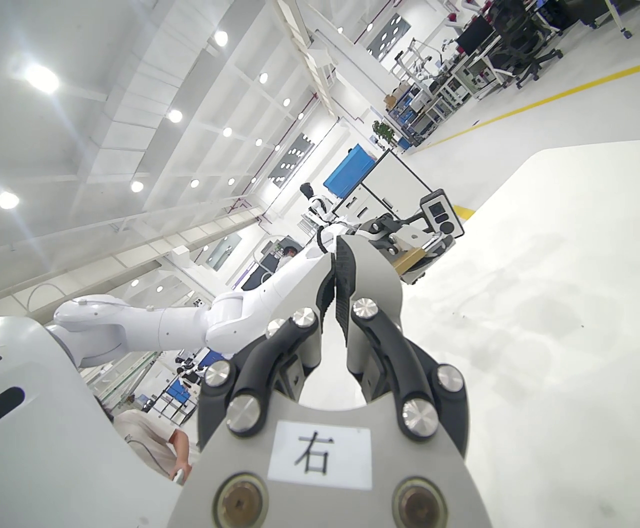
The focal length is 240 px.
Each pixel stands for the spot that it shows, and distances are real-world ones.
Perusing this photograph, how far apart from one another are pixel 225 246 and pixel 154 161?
2431 millimetres

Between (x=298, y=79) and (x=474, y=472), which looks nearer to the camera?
(x=474, y=472)

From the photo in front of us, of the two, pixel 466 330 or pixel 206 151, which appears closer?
pixel 466 330

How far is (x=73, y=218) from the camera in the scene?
2970 millimetres

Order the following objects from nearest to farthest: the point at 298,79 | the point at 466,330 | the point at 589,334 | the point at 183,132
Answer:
the point at 589,334, the point at 466,330, the point at 183,132, the point at 298,79

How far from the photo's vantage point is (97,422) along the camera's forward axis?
0.316m

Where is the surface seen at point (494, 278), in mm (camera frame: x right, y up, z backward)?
(250, -45, -354)

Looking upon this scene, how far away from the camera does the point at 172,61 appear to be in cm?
265.0

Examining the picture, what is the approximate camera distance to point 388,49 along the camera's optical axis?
5.088m

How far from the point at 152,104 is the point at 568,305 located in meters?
3.998

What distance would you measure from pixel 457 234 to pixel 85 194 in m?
4.293

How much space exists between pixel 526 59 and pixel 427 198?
4177 millimetres

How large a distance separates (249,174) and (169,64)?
323.9 cm

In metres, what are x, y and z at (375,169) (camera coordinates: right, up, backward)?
(0.424, 0.663, -2.030)

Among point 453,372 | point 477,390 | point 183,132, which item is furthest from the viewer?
point 183,132

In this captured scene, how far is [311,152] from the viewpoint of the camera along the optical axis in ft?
18.440

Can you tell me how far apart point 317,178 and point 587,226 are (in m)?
5.615

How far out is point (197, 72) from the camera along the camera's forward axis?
304.7 centimetres

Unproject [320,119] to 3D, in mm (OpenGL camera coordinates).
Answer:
(-111, 3028, -5663)

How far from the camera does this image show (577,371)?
0.193 metres

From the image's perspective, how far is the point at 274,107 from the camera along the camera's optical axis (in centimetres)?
503.5

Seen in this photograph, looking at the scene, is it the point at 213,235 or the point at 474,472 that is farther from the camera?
the point at 213,235

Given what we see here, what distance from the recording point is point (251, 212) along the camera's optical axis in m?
5.994
